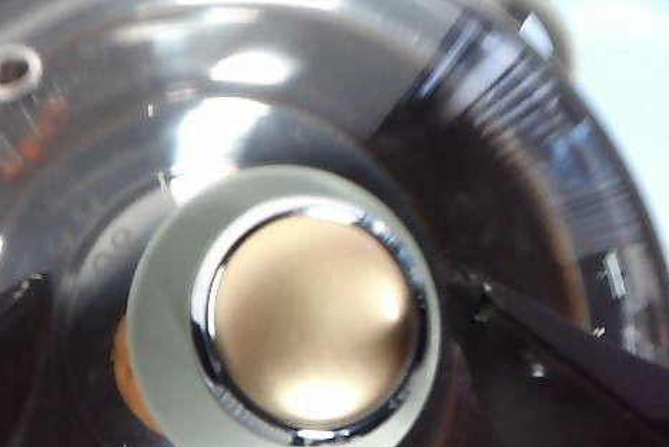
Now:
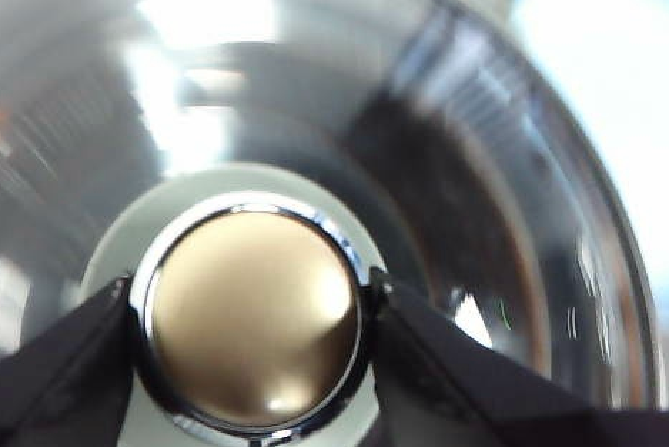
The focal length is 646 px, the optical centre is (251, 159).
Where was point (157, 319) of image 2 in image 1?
moved
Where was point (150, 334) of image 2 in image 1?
moved
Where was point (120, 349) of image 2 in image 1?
on the gripper
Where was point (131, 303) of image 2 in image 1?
moved
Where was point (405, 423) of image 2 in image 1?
on the gripper
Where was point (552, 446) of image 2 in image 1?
on the gripper
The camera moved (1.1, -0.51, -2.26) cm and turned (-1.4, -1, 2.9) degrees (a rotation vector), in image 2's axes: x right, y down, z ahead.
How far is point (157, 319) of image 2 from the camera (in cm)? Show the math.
Same point in image 1: it moved, so can't triangulate
Depth ~ 11.0 cm
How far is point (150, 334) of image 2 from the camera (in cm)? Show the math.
Same point in image 1: it moved, so can't triangulate
Depth ~ 11.0 cm
